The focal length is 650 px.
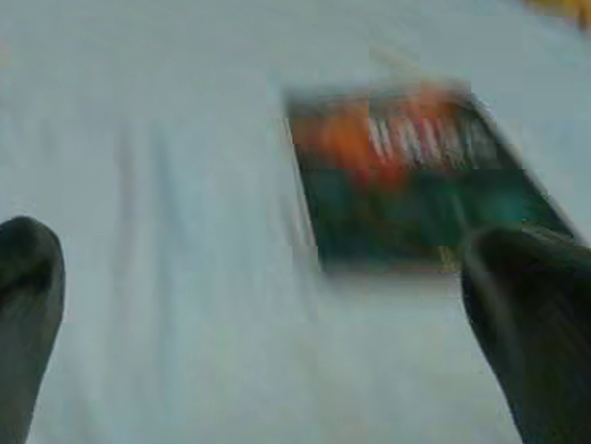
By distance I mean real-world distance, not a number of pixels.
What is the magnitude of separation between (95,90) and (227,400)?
33.0 cm

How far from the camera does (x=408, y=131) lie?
48.1cm

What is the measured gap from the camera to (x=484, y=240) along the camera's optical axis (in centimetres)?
10.3

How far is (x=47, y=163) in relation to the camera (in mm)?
425

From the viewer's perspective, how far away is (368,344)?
33.0cm

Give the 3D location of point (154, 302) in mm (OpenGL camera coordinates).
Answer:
(-73, -42, -331)

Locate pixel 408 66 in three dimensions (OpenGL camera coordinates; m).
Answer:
(0.102, 0.144, -0.612)

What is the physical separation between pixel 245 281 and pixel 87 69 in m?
0.316

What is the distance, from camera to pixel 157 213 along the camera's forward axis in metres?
0.391

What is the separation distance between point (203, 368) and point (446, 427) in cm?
11.4

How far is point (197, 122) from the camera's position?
490 millimetres

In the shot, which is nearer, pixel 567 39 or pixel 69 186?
pixel 69 186

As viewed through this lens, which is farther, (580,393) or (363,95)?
(363,95)

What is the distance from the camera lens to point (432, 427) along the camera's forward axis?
12.24 inches

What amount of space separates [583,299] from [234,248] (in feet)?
0.983

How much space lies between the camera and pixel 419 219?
40.1 centimetres

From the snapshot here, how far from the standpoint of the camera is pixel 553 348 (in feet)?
0.271

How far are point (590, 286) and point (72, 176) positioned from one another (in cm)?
38.2

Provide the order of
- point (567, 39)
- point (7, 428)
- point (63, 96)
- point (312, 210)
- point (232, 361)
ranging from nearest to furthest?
point (7, 428) < point (232, 361) < point (312, 210) < point (63, 96) < point (567, 39)

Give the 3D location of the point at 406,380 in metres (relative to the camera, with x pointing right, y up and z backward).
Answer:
(0.051, -0.075, -0.322)

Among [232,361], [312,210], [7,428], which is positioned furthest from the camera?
[312,210]

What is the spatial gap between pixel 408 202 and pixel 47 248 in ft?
1.109

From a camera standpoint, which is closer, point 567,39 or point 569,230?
point 569,230
